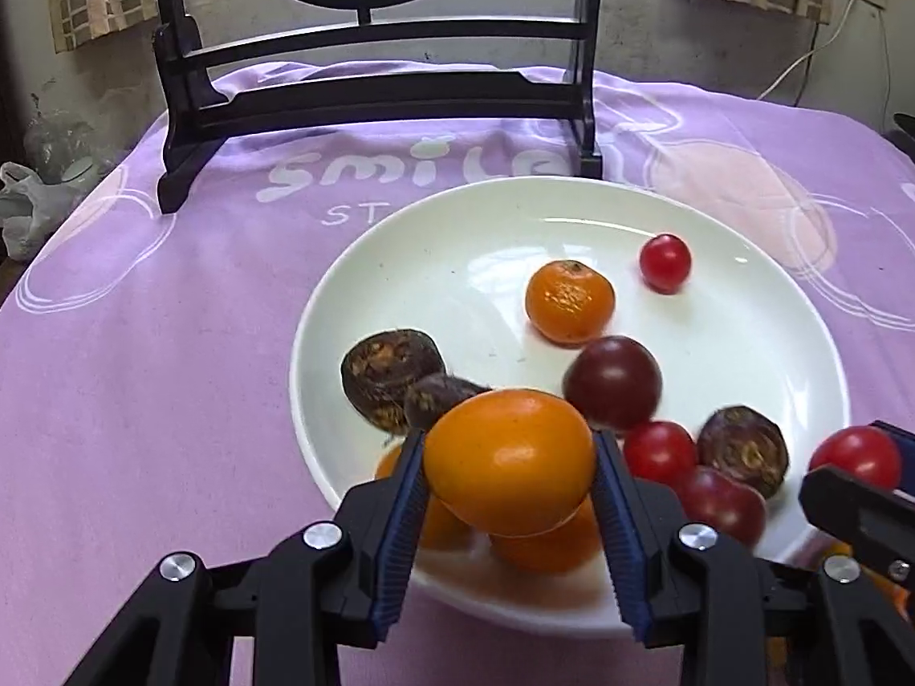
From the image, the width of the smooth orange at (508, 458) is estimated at 0.038 m.
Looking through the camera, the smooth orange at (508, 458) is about 0.098 m away.
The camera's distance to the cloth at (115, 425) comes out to 0.190 m.
